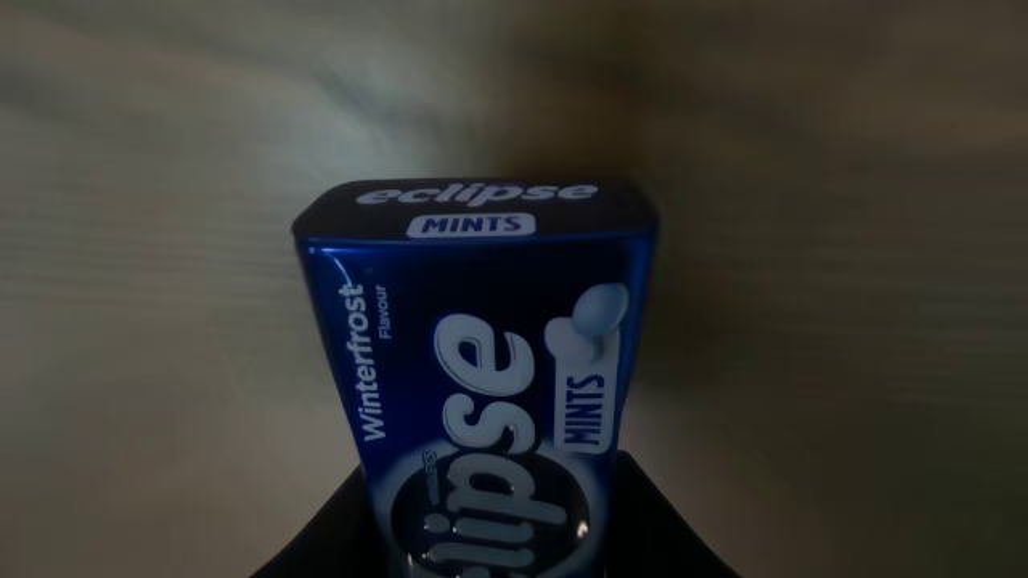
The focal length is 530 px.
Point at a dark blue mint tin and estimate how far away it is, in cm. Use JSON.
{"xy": [481, 386], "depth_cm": 6.2}
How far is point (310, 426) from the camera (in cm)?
14.1
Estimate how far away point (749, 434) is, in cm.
14.0
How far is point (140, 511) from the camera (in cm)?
15.0
